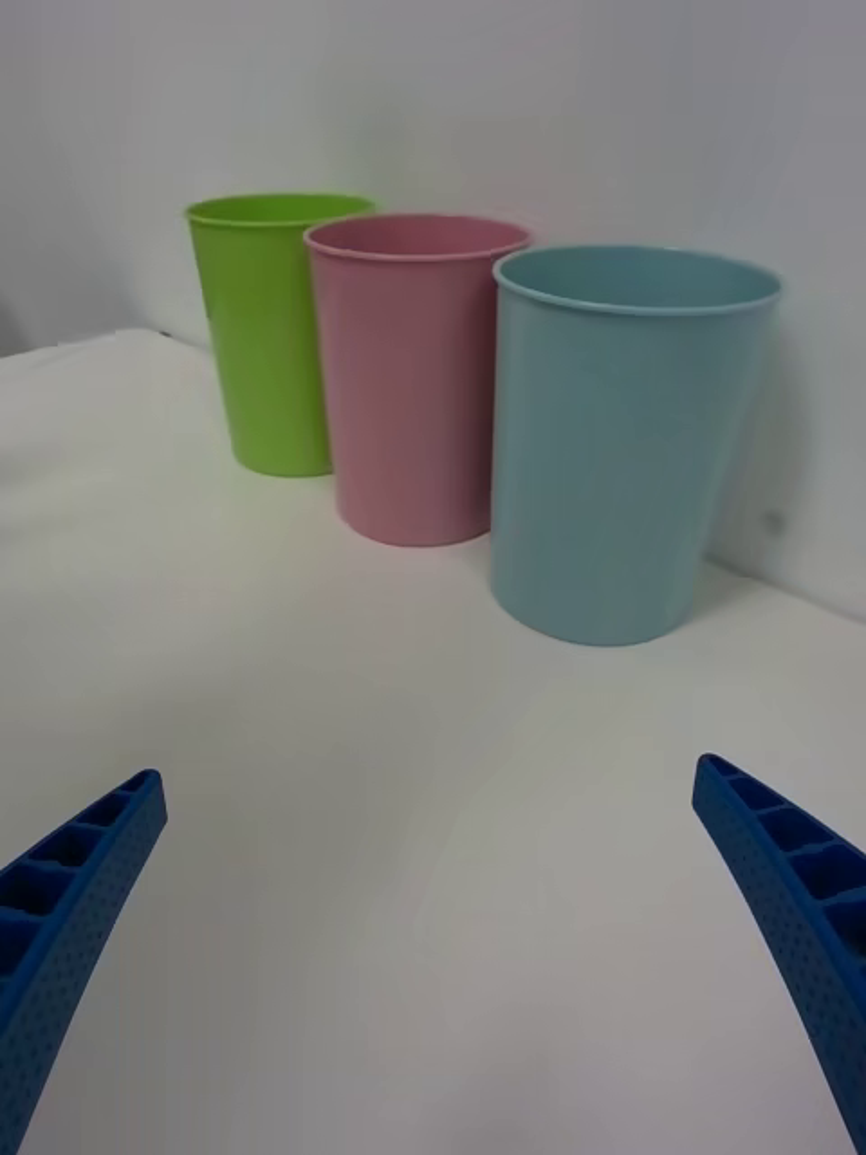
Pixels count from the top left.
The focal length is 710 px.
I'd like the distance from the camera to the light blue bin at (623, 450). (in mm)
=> Approximately 397 mm.
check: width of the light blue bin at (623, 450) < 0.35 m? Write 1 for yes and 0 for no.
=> 1
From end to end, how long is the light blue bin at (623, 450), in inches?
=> Approximately 10.3 in.
